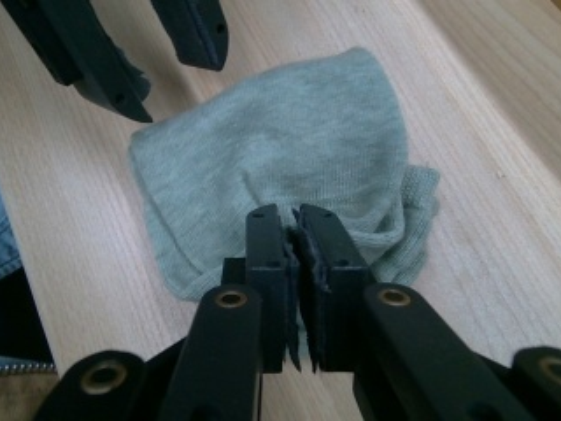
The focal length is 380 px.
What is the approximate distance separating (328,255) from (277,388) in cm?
6.9

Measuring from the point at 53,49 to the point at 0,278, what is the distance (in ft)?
0.442

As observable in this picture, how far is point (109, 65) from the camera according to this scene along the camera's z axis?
0.096m

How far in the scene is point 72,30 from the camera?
8.8cm

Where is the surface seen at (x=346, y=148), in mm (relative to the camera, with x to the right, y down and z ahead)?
(18, -18, 109)

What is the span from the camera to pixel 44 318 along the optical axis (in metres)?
0.122

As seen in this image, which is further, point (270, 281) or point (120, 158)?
point (120, 158)

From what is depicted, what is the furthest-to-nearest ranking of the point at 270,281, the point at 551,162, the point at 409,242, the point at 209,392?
the point at 551,162 > the point at 409,242 > the point at 270,281 > the point at 209,392

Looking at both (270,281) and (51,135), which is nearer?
(270,281)

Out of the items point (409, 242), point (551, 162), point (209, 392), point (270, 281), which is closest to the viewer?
point (209, 392)

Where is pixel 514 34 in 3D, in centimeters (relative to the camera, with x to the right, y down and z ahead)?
(8.8, -6.6, 14.9)

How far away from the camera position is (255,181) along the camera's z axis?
0.105 metres

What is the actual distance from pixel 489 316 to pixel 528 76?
0.088 meters

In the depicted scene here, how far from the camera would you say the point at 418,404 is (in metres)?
0.044

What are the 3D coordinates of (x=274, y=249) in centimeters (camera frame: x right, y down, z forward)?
(-0.1, 0.7, 7.1)

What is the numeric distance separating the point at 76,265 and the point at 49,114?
0.061m

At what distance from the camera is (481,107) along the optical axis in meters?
0.141

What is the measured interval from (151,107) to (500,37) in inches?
5.30

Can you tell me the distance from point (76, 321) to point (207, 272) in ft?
0.179

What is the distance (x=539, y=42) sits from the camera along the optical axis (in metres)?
0.148

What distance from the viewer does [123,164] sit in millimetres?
136

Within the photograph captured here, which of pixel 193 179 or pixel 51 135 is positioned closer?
pixel 193 179

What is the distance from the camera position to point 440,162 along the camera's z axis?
0.445ft
